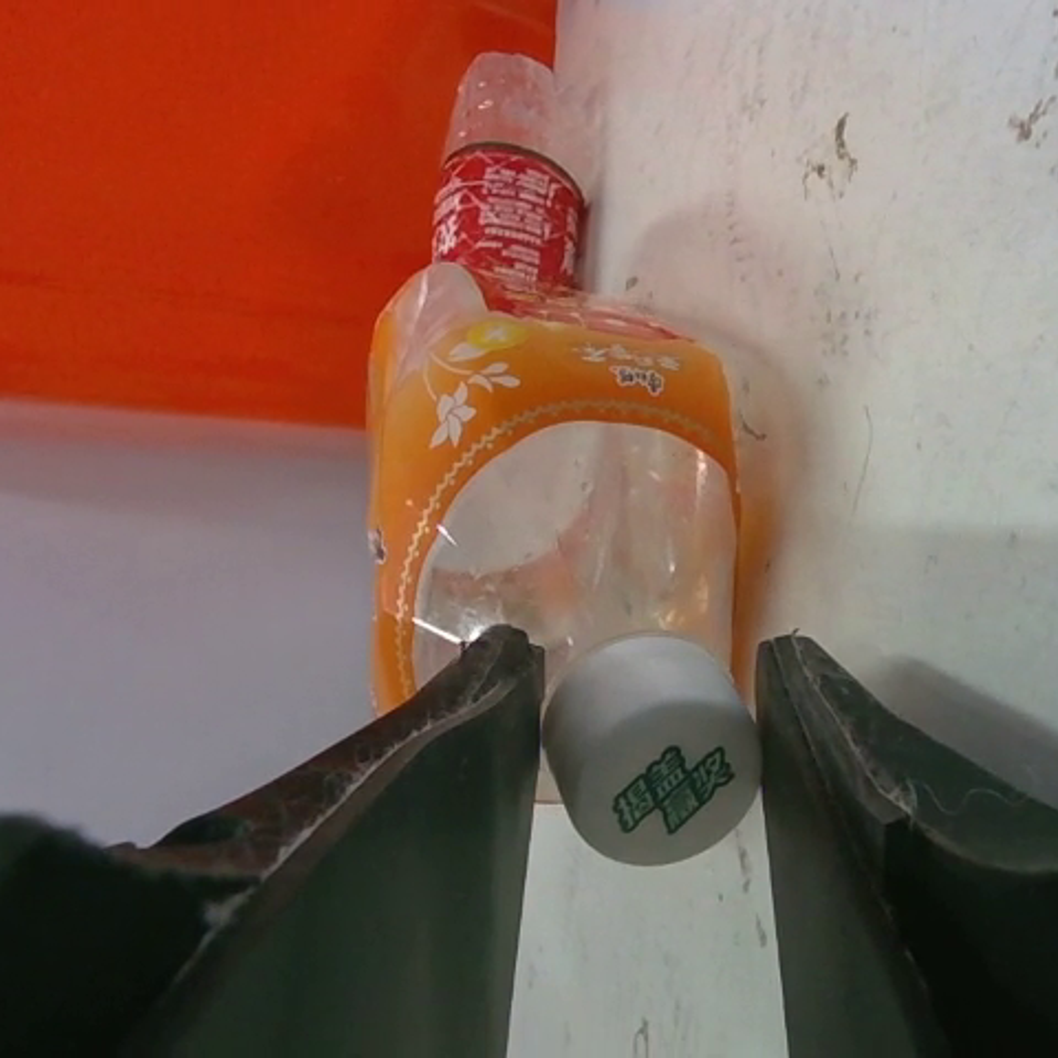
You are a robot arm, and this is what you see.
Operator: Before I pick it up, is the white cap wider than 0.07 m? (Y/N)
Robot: N
